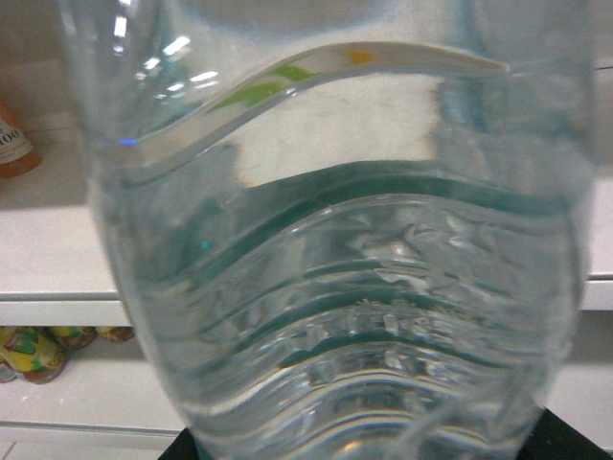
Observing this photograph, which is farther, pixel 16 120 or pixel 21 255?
pixel 16 120

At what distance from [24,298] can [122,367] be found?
0.320 meters

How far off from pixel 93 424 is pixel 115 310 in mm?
350

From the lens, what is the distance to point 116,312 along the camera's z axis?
33.9cm

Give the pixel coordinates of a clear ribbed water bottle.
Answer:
(353,287)

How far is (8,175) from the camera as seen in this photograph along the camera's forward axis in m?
0.559

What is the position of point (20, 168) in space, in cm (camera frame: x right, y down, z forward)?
(-43.3, -10.5, 56.1)

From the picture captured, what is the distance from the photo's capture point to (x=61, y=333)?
63.7 cm

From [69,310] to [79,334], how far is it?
36.8 cm

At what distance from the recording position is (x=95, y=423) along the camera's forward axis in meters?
0.569

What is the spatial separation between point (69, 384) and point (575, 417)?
0.745m

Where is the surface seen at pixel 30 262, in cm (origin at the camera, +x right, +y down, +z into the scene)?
(-29.4, 2.4, 39.5)

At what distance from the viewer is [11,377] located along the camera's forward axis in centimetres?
63.8

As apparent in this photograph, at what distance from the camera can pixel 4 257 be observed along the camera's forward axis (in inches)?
16.08

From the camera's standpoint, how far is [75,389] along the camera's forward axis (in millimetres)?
615

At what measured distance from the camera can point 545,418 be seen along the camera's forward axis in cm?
7.1
